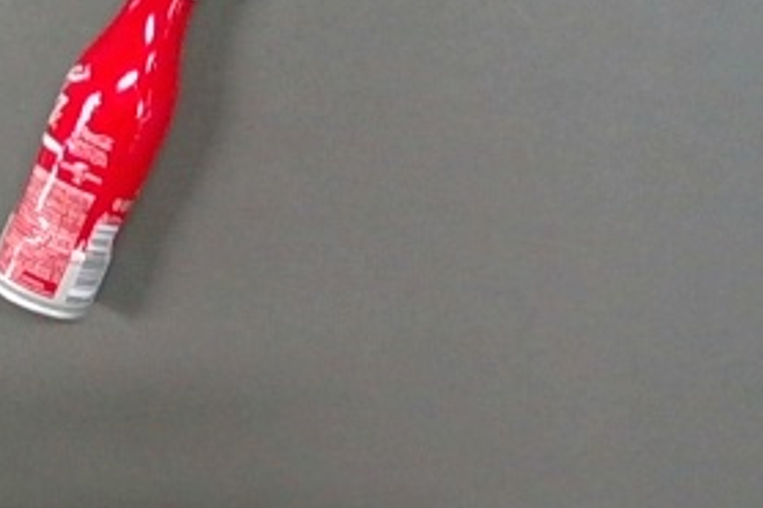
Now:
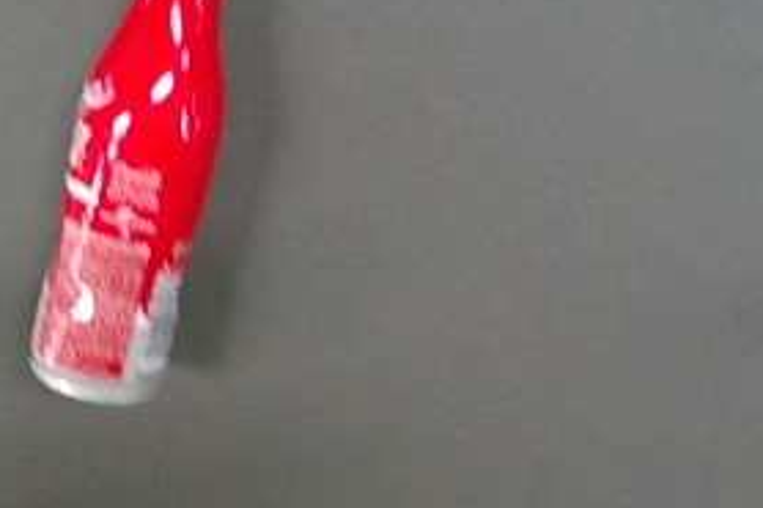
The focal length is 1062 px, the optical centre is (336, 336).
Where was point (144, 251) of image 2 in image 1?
[89, 198]
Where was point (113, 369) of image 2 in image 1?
[49, 287]
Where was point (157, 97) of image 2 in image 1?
[123, 85]
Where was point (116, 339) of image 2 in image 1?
[55, 264]
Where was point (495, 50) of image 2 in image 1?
[394, 102]
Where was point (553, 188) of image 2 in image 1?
[425, 218]
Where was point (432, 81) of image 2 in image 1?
[342, 117]
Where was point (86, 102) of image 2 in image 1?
[69, 79]
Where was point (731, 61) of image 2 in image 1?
[577, 144]
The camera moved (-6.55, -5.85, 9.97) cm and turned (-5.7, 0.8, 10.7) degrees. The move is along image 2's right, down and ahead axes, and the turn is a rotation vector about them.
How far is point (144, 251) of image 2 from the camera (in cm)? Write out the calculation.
Same point in image 1: (89, 198)
Lens distortion: small
With the camera's turn undone = (89, 198) rotated by (5.7, -0.8, -10.7) degrees = (38, 140)
Disparity in y = 140 - 251 = -111 px
Pixels from centre = 140 - 336 = -196 px
Depth = (focal length * move down - pixels from centre * move ahead) / disparity = (1062 * (-5.85) - (-196) * 9.97) / (-111) = (-6212.7 - (-1954.12)) / (-111) = -4258.58 / (-111) = 38.4 cm
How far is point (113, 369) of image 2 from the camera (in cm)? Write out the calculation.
Same point in image 1: (49, 287)
Lens distortion: small
With the camera's turn undone = (49, 287) rotated by (5.7, -0.8, -10.7) degrees = (17, 237)
Disparity in y = 237 - 369 = -132 px
Pixels from centre = 237 - 336 = -99 px
Depth = (focal length * move down - pixels from centre * move ahead) / disparity = (1062 * (-5.85) - (-99) * 9.97) / (-132) = (-6212.7 - (-987.03)) / (-132) = -5225.67 / (-132) = 39.6 cm
